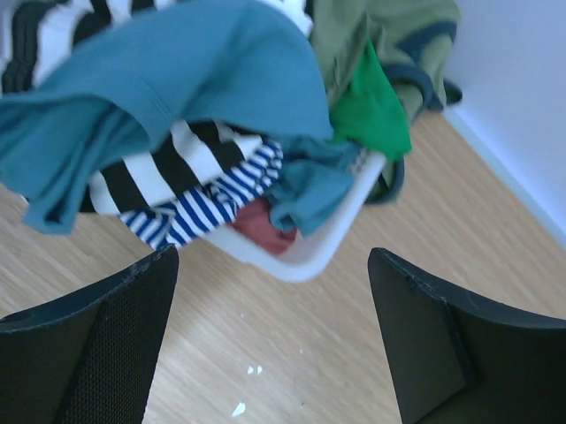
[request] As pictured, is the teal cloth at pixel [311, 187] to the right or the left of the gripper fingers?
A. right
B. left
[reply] A
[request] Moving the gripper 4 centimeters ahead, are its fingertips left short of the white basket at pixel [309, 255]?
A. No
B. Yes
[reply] B
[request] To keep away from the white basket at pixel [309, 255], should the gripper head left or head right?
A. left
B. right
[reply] A
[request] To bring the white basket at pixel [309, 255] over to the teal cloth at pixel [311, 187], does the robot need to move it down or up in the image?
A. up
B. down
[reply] A
